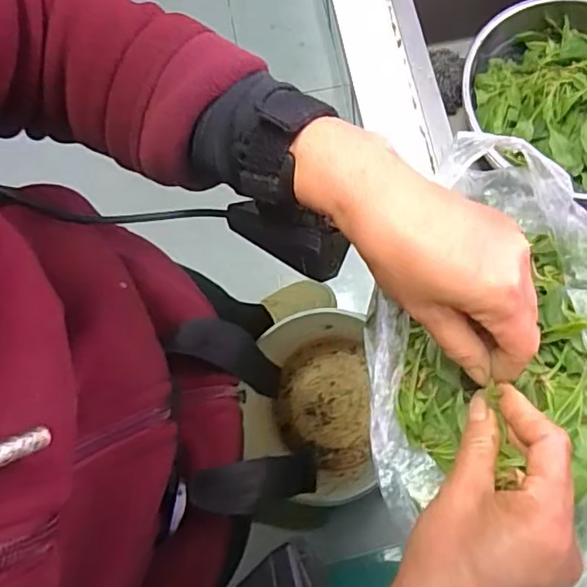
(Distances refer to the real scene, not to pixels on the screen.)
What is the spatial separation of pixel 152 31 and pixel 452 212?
16.9 centimetres

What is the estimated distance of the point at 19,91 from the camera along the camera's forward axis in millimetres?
287

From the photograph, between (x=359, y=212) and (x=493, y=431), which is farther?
(x=493, y=431)

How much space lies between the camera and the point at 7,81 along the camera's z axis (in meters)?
0.28

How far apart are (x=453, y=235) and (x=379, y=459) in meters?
0.20

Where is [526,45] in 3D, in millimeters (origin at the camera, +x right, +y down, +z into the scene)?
(326, -347, 678)

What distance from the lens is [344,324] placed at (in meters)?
1.12

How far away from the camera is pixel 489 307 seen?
0.24m

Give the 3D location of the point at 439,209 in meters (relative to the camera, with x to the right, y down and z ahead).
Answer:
(0.070, -0.040, 0.246)

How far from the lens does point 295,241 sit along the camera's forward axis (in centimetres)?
30.6

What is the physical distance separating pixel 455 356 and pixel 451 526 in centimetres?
7.7

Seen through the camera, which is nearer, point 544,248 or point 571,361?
point 571,361

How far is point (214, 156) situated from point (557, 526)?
233 mm

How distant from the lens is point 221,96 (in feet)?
0.86

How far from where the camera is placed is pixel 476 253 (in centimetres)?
23.8

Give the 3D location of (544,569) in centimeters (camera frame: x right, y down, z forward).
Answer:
(10.8, 11.4, 23.2)

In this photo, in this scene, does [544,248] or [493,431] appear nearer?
[493,431]

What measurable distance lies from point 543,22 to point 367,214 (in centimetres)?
61.5

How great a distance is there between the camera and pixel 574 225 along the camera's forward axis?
36.7 cm

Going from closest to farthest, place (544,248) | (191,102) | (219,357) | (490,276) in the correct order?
1. (490,276)
2. (191,102)
3. (219,357)
4. (544,248)

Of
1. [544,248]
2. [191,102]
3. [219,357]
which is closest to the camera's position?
[191,102]

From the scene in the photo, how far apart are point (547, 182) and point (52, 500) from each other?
340 millimetres

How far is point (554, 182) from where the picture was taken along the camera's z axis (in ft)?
1.19
